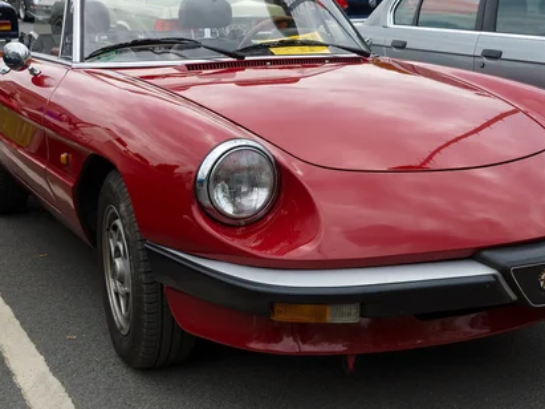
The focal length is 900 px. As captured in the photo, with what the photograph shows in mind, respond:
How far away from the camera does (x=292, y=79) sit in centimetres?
357

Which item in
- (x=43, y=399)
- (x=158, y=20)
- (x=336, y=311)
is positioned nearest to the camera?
(x=336, y=311)

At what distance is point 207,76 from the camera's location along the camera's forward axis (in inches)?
142

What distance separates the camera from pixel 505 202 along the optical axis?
283 centimetres

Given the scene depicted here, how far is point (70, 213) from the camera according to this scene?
3.76m

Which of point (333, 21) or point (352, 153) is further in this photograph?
point (333, 21)

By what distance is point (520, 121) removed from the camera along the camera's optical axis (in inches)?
131

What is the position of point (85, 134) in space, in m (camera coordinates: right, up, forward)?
(-0.71, 0.26, 3.45)

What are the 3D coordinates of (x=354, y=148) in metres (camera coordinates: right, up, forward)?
(0.27, 0.18, 2.95)

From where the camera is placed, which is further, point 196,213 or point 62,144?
point 62,144

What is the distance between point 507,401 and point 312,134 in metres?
1.12

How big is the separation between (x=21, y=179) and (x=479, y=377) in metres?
2.53

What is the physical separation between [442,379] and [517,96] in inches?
50.6

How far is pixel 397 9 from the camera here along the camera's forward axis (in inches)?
265

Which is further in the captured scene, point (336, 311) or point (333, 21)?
point (333, 21)

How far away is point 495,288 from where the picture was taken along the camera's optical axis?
8.68ft

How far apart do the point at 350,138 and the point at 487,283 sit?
2.24 ft

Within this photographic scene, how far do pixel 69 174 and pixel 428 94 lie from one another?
1.47 metres

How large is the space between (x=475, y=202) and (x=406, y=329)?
46cm

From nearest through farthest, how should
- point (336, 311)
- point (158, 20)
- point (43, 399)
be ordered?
point (336, 311), point (43, 399), point (158, 20)

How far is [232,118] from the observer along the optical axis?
3.03m

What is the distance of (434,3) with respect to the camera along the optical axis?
6.42 m

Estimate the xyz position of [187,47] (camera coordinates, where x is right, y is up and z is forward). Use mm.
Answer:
(-376, 696, 4003)
